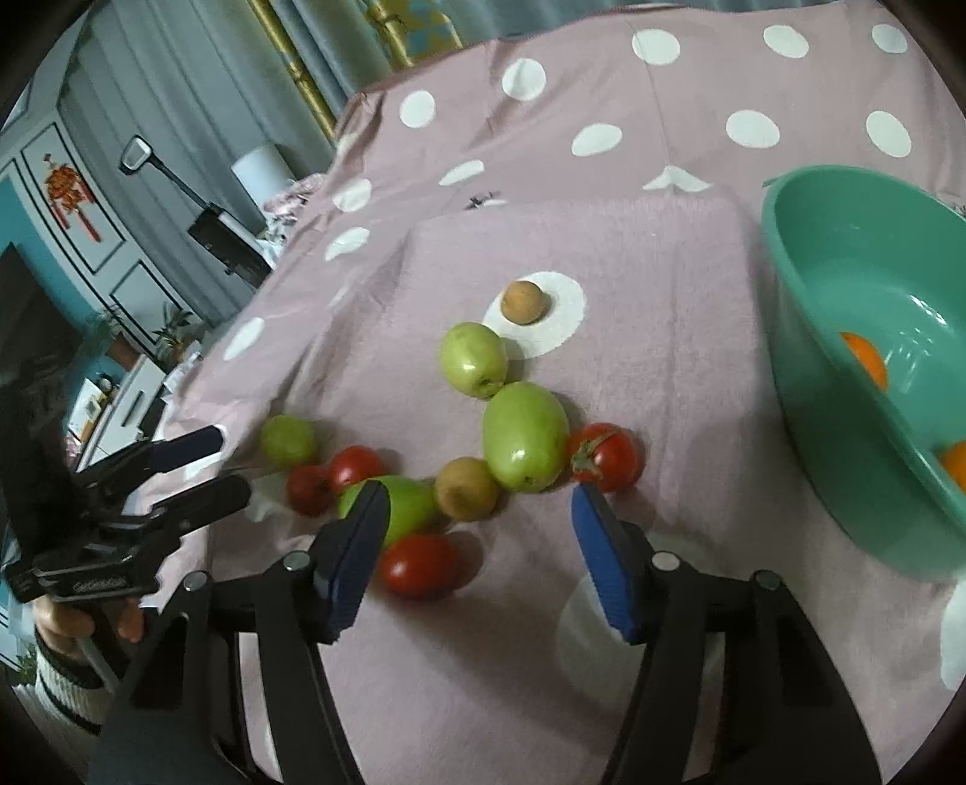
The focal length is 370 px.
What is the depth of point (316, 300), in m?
0.366
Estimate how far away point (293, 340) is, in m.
0.334
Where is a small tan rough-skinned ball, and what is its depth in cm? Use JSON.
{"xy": [524, 304], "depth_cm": 21.0}
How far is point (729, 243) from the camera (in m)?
0.159
